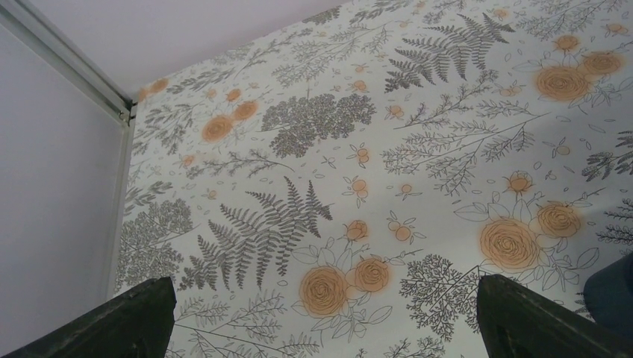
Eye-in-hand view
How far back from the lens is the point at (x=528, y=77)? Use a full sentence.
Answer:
From the viewpoint of this photo, the point at (x=528, y=77) is 31.2 cm away.
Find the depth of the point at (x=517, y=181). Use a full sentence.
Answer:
The camera depth at the point at (x=517, y=181) is 26.3 cm.
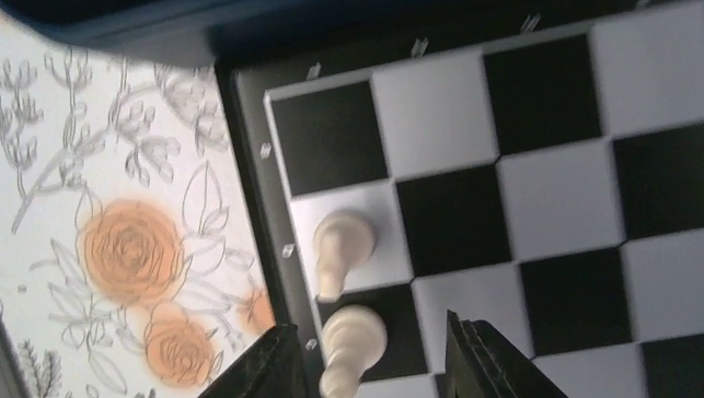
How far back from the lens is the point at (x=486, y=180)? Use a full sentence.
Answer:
From the viewpoint of this photo, the point at (x=486, y=180) is 13.7 cm away.
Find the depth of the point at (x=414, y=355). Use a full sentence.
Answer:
The camera depth at the point at (x=414, y=355) is 14.9 cm.
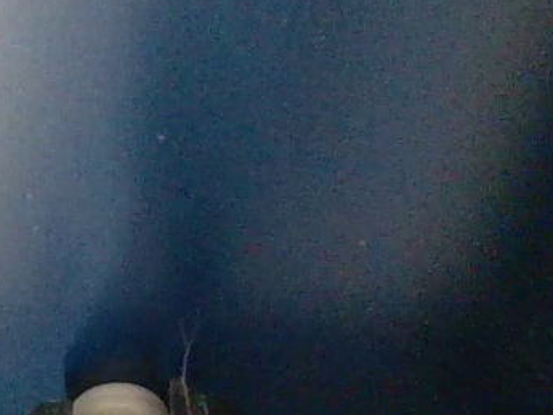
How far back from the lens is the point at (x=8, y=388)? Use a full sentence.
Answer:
From the viewpoint of this photo, the point at (x=8, y=388) is 9.4 cm away.
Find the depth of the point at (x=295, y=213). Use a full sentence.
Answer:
The camera depth at the point at (x=295, y=213) is 8.7 cm.
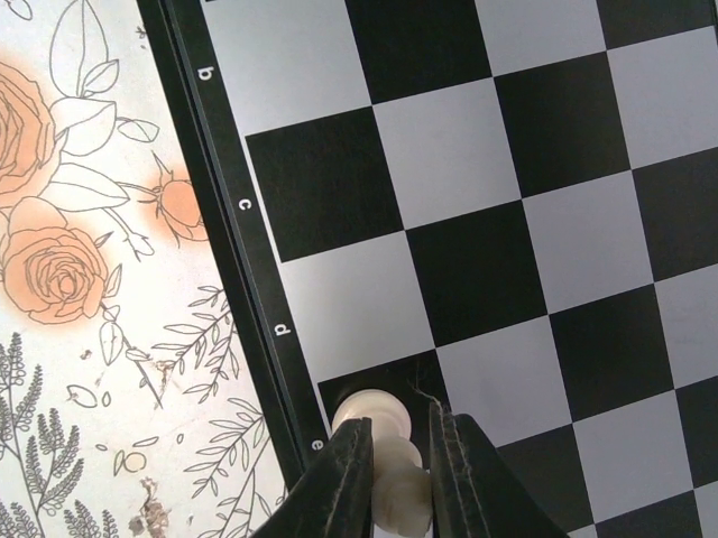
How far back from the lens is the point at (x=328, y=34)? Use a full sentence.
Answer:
From the viewpoint of this photo, the point at (x=328, y=34) is 11.7 cm away.
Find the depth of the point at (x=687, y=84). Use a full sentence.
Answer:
The camera depth at the point at (x=687, y=84) is 12.1 cm.
